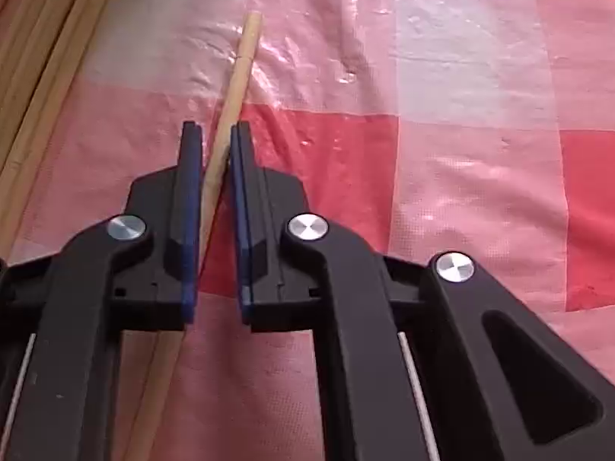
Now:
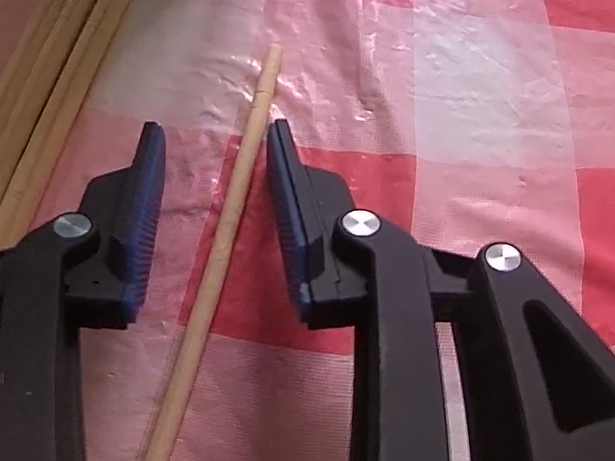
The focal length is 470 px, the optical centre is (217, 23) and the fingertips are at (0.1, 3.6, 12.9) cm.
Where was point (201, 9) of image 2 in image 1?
out of view
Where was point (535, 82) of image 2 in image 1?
[517, 44]
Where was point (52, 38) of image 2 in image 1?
[45, 14]
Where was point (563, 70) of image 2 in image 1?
[545, 33]
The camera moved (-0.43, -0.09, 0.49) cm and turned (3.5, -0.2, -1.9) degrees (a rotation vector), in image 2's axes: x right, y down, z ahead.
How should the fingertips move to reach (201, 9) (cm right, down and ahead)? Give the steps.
Match in image 1: out of view, so can't triangulate
Depth by eye ≈ 16.8 cm
Right of the camera = (x - centre x) · depth / focal length = (201 - 217) · 16.8 / 470 = -0.6 cm
Down from the camera = (y - centre y) · depth / focal length = (9 - 23) · 16.8 / 470 = -0.5 cm
Offset = (right, down, depth) - fingertips = (-0.6, -0.5, 16.8) - (0.1, 3.6, 12.9) = (-0.7, -4.1, 3.9) cm
Between the fingers? no
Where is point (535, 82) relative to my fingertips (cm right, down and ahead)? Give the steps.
Match in image 1: (517, 44)
Lens distortion: too large to triangulate
Depth by eye ≈ 12.9 cm
Right of the camera ≈ 10.5 cm
Down from the camera ≈ 2.0 cm
Offset = (right, down, depth) - fingertips = (10.5, 2.0, 12.9) - (0.1, 3.6, 12.9) = (10.4, -1.6, 0.0) cm
Between the fingers? no
